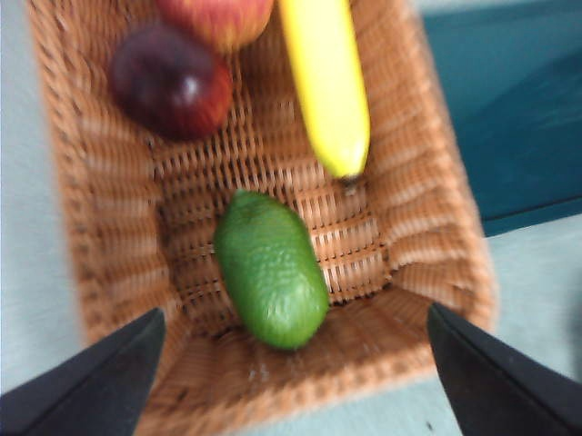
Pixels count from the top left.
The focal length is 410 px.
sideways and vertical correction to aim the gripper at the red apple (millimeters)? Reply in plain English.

42 mm to the left and 93 mm up in the gripper frame.

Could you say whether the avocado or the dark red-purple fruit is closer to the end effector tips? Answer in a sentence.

It's the avocado.

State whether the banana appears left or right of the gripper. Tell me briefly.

From what I can see, right.

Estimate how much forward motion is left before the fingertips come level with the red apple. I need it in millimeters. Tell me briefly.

134 mm.

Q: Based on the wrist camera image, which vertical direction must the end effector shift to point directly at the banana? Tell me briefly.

Up, toward the banana.

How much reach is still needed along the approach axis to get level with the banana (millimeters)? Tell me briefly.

143 mm from the fingertips.

